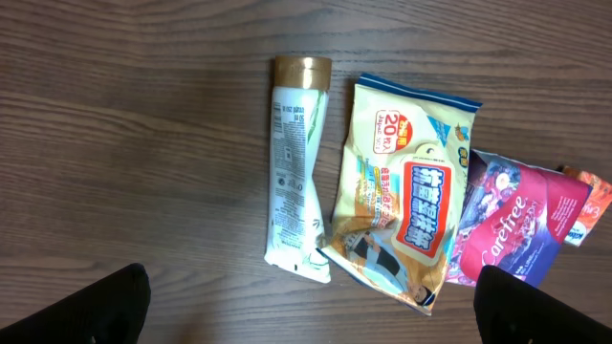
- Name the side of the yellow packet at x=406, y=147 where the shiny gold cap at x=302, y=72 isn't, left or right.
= right
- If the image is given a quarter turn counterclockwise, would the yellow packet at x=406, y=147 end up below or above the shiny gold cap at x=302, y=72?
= above
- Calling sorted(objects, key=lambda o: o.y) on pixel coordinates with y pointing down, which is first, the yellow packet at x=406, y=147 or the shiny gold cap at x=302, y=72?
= the shiny gold cap
